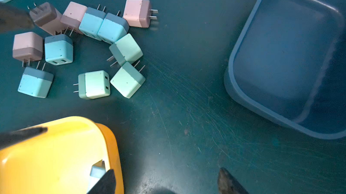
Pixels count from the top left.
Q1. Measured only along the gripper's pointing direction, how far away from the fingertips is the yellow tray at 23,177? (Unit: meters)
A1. approximately 0.106 meters

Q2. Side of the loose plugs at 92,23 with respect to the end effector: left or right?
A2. left

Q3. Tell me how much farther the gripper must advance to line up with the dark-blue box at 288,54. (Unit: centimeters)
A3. approximately 20.0 centimeters

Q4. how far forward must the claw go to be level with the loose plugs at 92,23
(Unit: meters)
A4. approximately 0.238 meters

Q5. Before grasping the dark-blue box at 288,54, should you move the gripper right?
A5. yes

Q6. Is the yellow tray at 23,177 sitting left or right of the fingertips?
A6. left

